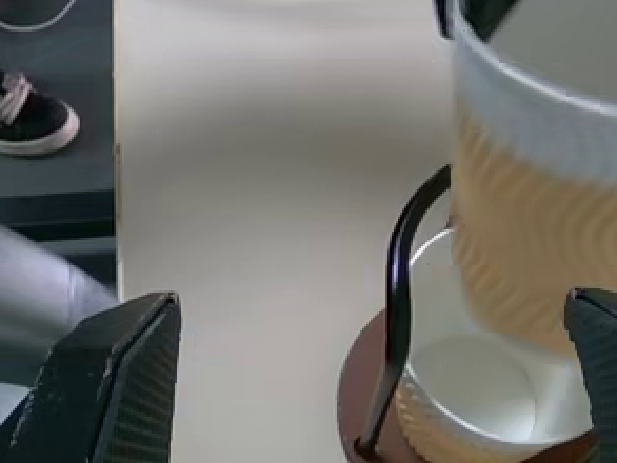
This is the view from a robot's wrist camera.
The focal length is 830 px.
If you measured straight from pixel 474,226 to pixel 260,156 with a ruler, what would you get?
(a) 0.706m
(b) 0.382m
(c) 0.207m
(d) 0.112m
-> c
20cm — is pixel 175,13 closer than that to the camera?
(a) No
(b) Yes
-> a
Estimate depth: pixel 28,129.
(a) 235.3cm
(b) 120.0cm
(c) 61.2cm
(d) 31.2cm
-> b
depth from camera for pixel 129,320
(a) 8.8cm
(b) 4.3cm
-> a
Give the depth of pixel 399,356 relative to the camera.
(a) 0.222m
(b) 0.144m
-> a
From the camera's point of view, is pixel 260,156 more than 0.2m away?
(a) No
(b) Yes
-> b
